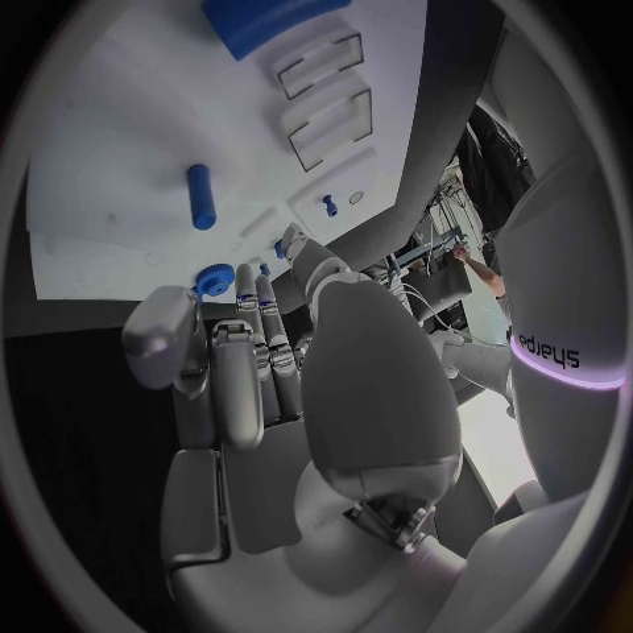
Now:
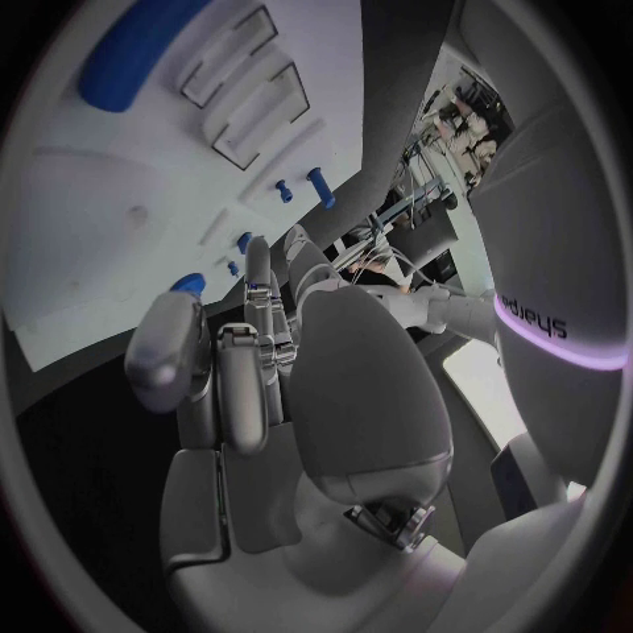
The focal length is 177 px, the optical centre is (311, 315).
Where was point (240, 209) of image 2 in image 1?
[286, 212]
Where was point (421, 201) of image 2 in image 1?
[438, 249]
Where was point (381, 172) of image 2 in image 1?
[410, 212]
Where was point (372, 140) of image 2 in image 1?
[408, 179]
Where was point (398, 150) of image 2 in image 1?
[428, 194]
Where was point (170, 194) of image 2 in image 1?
[232, 171]
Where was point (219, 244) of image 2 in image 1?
[258, 241]
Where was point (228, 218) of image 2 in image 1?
[274, 217]
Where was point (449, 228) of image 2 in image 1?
[463, 279]
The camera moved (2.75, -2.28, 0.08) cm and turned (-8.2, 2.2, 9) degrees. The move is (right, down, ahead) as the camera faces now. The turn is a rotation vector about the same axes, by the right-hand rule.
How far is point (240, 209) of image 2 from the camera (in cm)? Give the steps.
In image 1: (286, 212)
Lens distortion: too large to triangulate
Depth by eye ≈ 18.4 cm
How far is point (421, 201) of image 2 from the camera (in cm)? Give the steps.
In image 1: (438, 249)
Lens distortion: too large to triangulate
Depth by eye ≈ 115.7 cm
